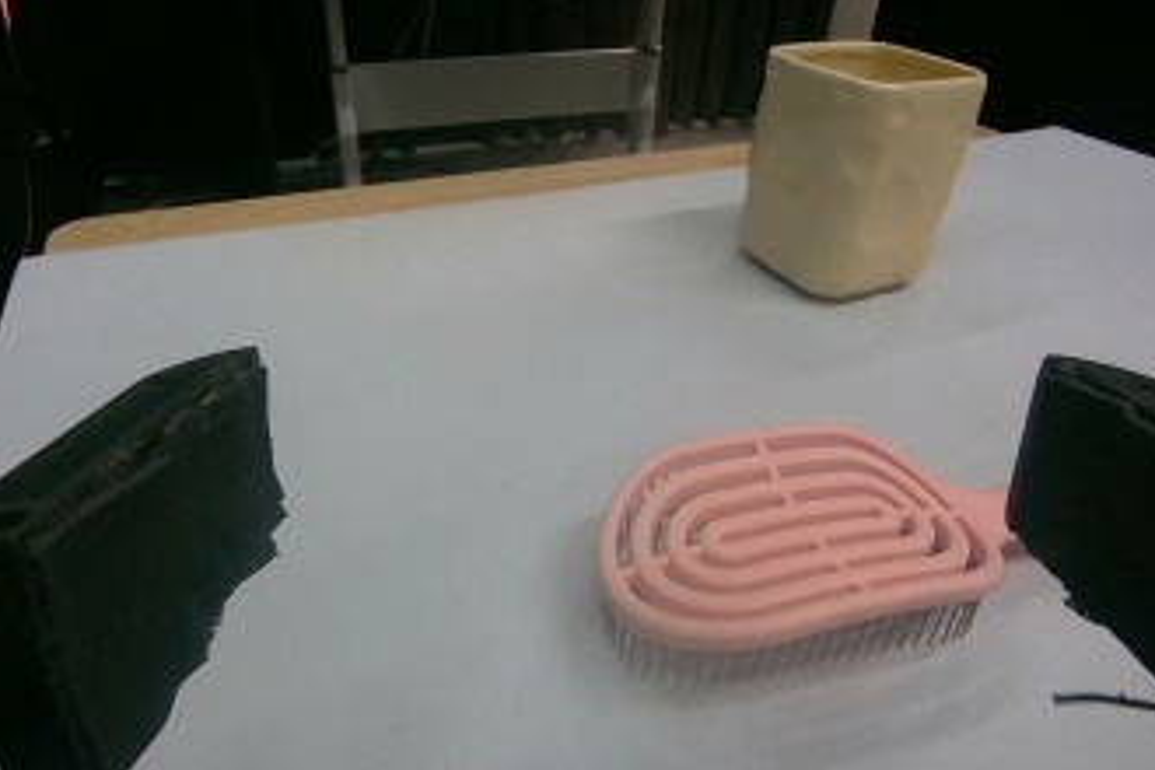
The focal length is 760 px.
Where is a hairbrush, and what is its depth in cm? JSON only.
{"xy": [796, 554], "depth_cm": 21.1}
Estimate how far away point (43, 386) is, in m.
0.304
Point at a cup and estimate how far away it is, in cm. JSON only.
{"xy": [866, 117], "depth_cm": 33.7}
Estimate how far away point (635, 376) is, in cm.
33.0
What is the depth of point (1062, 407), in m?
0.082
